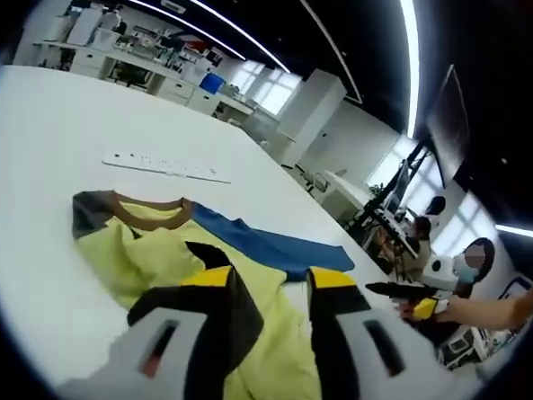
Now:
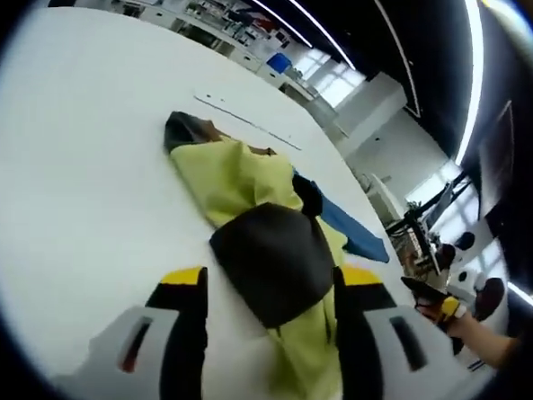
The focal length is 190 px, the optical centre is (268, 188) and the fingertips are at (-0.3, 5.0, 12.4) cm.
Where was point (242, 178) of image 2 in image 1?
[132, 263]
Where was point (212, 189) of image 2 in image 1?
[112, 275]
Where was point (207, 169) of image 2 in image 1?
[102, 259]
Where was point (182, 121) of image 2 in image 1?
[81, 207]
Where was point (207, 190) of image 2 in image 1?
[109, 276]
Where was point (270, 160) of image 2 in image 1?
[152, 241]
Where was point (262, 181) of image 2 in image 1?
[146, 267]
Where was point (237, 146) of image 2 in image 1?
[119, 233]
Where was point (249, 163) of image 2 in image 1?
[132, 250]
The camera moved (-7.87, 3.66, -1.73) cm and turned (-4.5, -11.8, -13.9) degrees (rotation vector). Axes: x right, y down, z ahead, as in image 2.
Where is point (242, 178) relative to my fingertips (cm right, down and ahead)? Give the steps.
Same point in image 1: (132, 263)
Lens distortion: too large to triangulate
Depth by eye: about 16.5 cm
Right of the camera = (x - centre x) * depth / focal length = (242 - 268) * 16.5 / 190 = -2.3 cm
Down from the camera = (y - centre y) * depth / focal length = (178 - 188) * 16.5 / 190 = -0.9 cm
Offset = (right, down, depth) - fingertips = (-2.3, -0.9, 16.5) - (-0.3, 5.0, 12.4) = (-2.0, -5.9, 4.1) cm
Would the fingertips close on that exact spot? no
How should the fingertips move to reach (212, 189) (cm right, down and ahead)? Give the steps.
Same point in image 1: (112, 275)
Lens distortion: too large to triangulate
Depth by eye: about 16.6 cm
Right of the camera: about -5.1 cm
Down from the camera: about 0.0 cm
Offset = (right, down, depth) - fingertips = (-5.1, 0.0, 16.6) - (-0.3, 5.0, 12.4) = (-4.8, -5.0, 4.2) cm
Would the fingertips close on that exact spot? no
